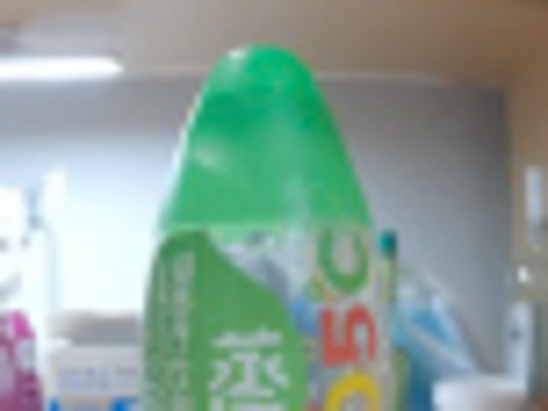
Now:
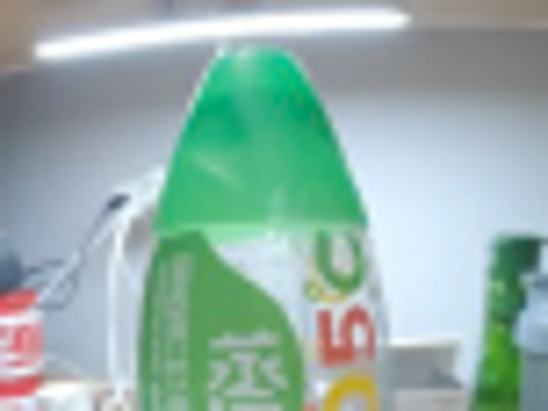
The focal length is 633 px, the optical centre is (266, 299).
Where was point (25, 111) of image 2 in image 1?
out of view
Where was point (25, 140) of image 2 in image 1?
out of view
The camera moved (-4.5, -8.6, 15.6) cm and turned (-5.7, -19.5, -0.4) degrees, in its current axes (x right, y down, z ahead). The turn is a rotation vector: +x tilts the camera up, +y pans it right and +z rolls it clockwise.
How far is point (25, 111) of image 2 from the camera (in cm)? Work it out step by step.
Same point in image 1: out of view, so can't triangulate
Depth: about 76.0 cm
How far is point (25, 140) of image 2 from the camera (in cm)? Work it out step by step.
Same point in image 1: out of view, so can't triangulate
Depth: about 76.5 cm
